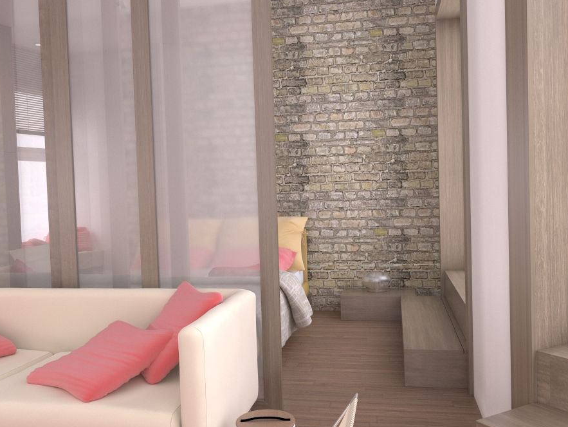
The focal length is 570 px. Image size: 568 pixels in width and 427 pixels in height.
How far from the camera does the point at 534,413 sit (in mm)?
2529

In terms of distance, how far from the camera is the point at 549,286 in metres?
2.69

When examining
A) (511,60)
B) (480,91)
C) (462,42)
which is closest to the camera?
(511,60)

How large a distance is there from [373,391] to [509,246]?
1.35 meters

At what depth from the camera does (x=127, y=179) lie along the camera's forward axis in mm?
3318

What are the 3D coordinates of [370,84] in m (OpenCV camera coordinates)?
(0.88, -1.30, 5.76)

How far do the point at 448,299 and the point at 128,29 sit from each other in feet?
11.0

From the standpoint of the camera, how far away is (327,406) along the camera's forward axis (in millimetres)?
3305

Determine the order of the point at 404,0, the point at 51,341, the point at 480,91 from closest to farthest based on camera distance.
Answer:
the point at 480,91 < the point at 51,341 < the point at 404,0

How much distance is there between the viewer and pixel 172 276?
324cm

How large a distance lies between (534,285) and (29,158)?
292 centimetres

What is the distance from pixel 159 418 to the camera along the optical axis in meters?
2.15

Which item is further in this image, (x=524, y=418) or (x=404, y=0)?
(x=404, y=0)

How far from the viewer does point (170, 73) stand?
3.19 metres

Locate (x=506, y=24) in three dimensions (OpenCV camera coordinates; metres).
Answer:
(1.04, -0.88, 2.68)

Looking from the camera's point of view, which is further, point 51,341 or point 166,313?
point 51,341

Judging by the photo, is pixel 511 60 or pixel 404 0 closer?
pixel 511 60

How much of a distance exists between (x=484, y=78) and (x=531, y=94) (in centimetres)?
30

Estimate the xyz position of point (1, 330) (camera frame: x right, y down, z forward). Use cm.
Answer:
(-158, 65, 317)

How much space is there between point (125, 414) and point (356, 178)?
13.3ft

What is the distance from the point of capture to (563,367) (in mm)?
2538

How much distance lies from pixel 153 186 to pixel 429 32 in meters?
3.63

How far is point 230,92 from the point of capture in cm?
313
